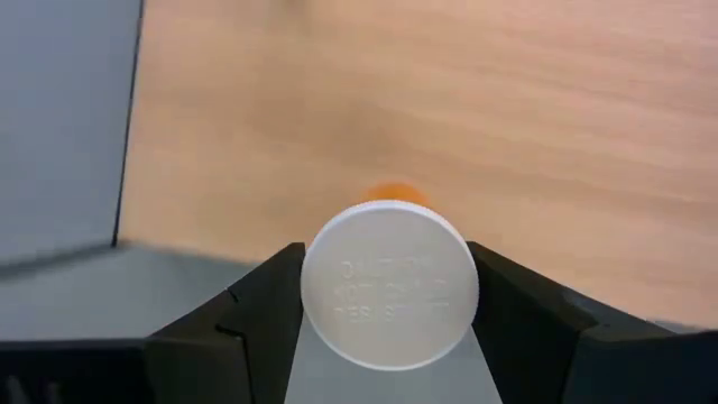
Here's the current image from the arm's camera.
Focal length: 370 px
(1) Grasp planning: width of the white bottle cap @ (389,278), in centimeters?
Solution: 4.3
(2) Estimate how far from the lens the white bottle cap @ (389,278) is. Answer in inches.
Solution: 3.5
